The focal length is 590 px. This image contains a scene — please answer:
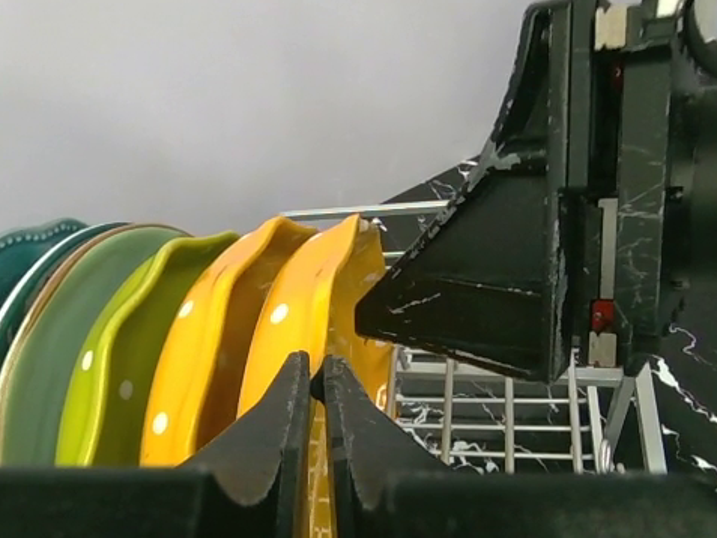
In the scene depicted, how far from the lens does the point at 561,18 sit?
149 millimetres

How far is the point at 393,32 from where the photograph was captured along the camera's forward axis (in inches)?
22.52

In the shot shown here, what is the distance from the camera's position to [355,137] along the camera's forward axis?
0.638 m

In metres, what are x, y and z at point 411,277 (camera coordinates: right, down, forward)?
(0.018, 0.003, 0.201)

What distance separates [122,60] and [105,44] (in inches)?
0.72

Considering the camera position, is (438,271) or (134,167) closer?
(438,271)

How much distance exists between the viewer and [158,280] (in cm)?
21.6

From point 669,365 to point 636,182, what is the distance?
17.34 inches

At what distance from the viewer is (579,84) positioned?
0.149 meters

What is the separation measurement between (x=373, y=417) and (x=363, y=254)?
0.459 ft

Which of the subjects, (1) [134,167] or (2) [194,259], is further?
(1) [134,167]

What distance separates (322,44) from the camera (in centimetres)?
54.6

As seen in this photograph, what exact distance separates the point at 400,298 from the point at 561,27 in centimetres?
9.6

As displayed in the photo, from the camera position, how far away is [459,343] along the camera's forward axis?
19.2 cm

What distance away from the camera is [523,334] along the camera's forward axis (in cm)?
17.7

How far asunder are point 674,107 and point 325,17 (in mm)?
439

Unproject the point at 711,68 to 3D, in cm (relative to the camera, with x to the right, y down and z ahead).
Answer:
(9.1, -5.2, 15.7)

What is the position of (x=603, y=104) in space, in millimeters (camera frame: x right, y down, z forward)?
(63, -43, 156)

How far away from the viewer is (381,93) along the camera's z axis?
61.5cm

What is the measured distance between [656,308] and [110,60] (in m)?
0.459

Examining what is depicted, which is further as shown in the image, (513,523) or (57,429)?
(57,429)

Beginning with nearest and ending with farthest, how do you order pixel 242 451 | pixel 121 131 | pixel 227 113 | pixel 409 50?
pixel 242 451, pixel 121 131, pixel 227 113, pixel 409 50

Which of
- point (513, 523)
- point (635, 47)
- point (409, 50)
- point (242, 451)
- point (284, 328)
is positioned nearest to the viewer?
point (513, 523)
